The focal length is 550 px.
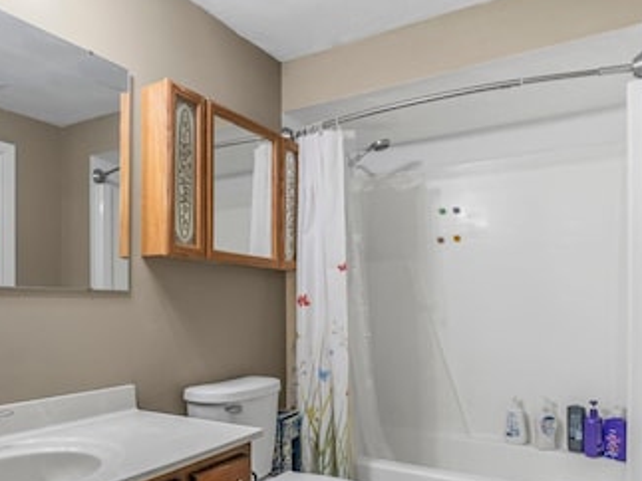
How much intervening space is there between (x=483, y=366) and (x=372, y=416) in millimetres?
682

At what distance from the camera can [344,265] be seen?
8.18 feet

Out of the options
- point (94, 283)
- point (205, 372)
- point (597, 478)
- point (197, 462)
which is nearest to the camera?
point (197, 462)

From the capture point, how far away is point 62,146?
167 cm

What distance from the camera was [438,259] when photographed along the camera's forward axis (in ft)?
10.5

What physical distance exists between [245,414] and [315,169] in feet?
3.76

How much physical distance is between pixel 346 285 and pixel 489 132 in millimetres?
1259

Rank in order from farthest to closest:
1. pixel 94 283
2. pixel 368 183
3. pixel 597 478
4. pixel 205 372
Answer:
pixel 368 183, pixel 597 478, pixel 205 372, pixel 94 283

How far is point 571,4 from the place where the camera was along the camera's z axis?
2.22 m

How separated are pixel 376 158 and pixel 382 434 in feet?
5.34

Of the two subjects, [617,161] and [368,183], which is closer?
[617,161]

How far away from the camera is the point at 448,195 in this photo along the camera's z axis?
3.22m

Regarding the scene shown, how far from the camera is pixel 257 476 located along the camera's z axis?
2027mm

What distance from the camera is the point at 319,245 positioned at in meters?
2.54

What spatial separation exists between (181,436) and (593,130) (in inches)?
97.2

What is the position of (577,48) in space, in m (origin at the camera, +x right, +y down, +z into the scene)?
(0.93, -0.69, 2.26)

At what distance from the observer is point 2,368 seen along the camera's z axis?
4.65 feet

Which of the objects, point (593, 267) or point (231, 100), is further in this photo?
point (593, 267)

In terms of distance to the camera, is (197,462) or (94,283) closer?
(197,462)

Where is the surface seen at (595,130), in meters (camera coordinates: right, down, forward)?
(1.30, -0.51, 2.90)

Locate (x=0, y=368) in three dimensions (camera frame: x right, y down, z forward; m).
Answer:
(-0.89, 0.35, 1.41)

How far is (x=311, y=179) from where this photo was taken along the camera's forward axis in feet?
8.46

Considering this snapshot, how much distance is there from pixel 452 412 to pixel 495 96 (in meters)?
1.65
